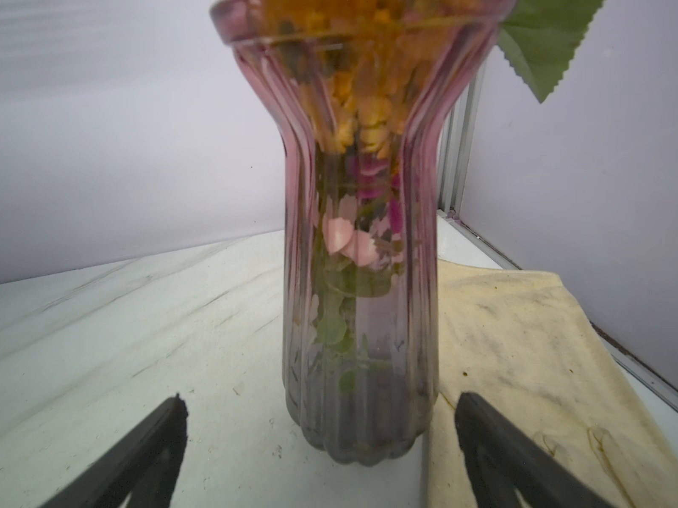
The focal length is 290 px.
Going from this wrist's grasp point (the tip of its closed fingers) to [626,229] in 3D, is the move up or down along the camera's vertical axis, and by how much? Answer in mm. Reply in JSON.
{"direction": "up", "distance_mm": 69}

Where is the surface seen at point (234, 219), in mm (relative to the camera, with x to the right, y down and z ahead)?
(-159, -49, 420)

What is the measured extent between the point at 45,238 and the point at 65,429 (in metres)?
0.29

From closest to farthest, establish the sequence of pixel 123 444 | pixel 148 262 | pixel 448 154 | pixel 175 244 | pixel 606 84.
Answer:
pixel 123 444 < pixel 606 84 < pixel 148 262 < pixel 175 244 < pixel 448 154

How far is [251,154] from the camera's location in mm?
384

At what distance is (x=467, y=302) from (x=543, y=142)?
0.650ft

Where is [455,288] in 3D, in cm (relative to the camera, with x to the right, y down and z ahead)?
(11.7, 3.2, 30.1)

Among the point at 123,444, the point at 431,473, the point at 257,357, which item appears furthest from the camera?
the point at 257,357

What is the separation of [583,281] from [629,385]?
124 millimetres

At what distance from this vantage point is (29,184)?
0.32 metres

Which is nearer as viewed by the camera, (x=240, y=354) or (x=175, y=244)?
(x=240, y=354)

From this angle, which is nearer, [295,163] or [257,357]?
[295,163]

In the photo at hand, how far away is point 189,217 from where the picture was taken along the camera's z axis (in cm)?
39.9

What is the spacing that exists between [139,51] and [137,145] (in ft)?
0.32

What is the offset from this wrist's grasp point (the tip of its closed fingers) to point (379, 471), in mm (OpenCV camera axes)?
(30, 71, 77)

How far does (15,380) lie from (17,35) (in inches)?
12.46

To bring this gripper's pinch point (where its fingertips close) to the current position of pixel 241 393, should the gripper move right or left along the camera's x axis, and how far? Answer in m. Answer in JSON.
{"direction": "left", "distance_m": 0.068}

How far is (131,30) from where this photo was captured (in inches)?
11.30

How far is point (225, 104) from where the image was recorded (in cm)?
34.7

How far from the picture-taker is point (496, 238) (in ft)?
1.37

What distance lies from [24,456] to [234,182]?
31.7 cm

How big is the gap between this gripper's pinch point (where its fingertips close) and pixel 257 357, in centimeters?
16.2

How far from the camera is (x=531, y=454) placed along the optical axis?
2.82 inches

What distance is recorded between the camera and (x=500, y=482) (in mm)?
83

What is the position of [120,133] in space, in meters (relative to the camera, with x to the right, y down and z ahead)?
(-0.269, -0.137, 0.328)

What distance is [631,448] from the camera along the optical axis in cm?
17.9

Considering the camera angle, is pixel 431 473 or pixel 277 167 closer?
pixel 431 473
